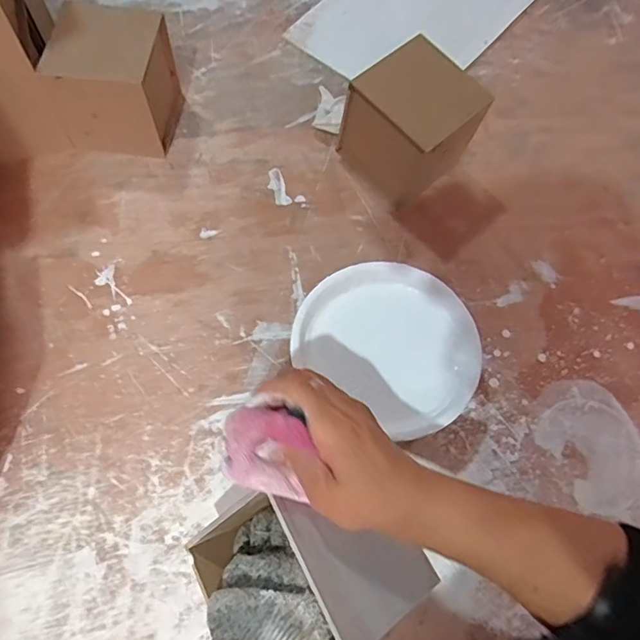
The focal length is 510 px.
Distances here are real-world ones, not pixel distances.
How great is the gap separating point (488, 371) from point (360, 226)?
0.710ft

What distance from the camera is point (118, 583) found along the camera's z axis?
0.426 m

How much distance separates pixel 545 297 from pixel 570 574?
0.350 metres

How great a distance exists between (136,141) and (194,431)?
1.139 feet

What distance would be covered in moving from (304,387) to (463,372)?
0.219 m

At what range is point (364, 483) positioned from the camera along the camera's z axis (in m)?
0.289

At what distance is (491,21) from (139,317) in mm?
666

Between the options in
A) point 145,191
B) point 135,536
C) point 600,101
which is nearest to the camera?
point 135,536

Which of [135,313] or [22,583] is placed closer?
[22,583]

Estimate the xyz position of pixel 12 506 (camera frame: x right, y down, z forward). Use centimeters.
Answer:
(-26.9, 16.3, 44.6)

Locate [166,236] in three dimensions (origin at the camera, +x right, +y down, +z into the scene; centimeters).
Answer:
(-17.3, -9.5, 57.5)

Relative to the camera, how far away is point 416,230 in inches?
23.31

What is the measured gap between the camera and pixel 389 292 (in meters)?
0.507

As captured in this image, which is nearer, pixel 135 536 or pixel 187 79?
pixel 135 536

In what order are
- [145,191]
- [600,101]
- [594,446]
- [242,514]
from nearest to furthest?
[242,514], [594,446], [145,191], [600,101]

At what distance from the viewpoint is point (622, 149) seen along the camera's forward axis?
65.1 cm

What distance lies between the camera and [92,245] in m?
0.561

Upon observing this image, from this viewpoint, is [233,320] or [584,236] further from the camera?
[584,236]

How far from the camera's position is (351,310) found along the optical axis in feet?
1.649

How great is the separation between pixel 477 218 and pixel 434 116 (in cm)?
13.5

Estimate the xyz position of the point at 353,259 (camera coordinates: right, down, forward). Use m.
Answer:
(0.037, -0.068, 0.574)

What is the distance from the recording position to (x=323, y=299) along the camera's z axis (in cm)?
49.7

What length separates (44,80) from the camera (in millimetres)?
520
